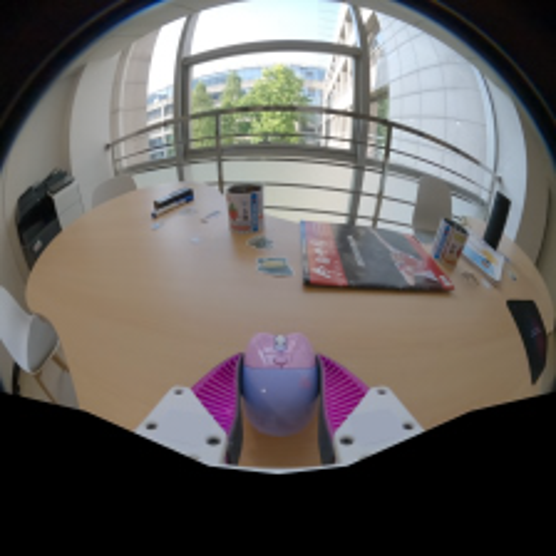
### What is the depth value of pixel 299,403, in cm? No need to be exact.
Estimated at 12 centimeters.

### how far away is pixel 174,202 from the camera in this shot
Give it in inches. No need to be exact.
22 inches from the camera.

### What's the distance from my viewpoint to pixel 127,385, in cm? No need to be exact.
About 17 centimeters.

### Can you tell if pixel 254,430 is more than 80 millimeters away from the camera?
yes

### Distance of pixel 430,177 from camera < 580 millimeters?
no

